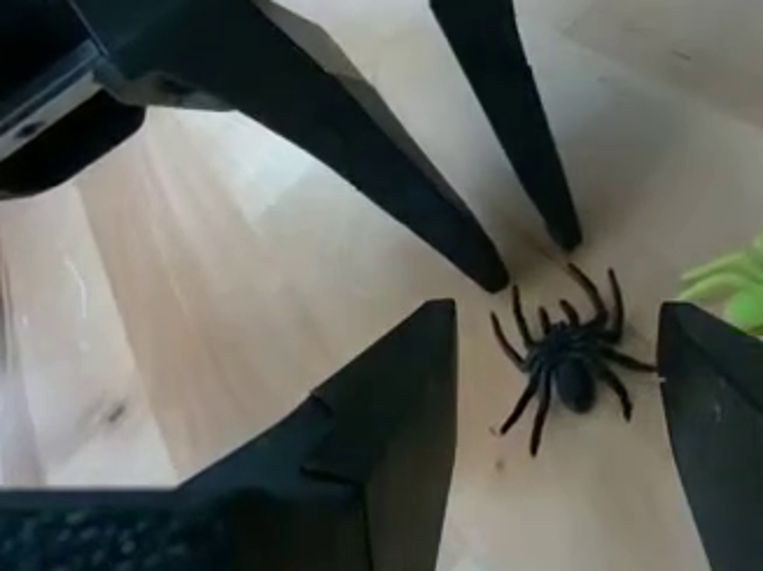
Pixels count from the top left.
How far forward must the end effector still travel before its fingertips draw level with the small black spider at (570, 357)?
1.4 cm.
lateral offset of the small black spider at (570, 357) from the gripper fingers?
0.3 cm to the right.
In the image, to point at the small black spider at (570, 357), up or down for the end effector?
Down.
